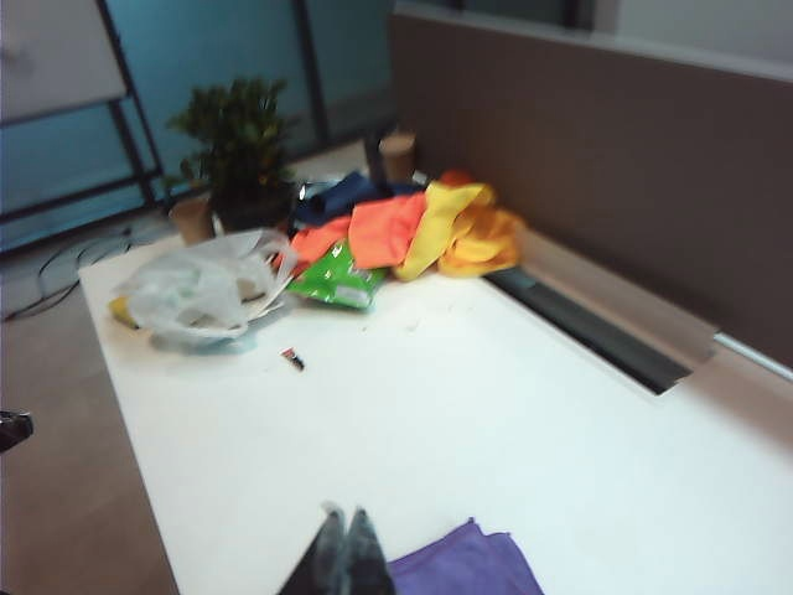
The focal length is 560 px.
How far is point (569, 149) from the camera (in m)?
0.79
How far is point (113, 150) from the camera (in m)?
2.65
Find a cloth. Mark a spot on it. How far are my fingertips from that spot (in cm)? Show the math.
Where the fingertips would meet: pixel (351, 515), depth ≈ 9.6 cm
Cloth: pixel (384, 226), depth ≈ 94.7 cm
Ahead = object depth - fingertip depth = 94.7 - 9.6 = 85.1 cm
Right of the fingertips ≈ -2.3 cm
Down from the fingertips ≈ -15.4 cm
Distance = √(ahead² + right² + down²) = √(85.1² + (-2.3)² + (-15.4)²) = 86.5 cm
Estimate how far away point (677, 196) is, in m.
0.69
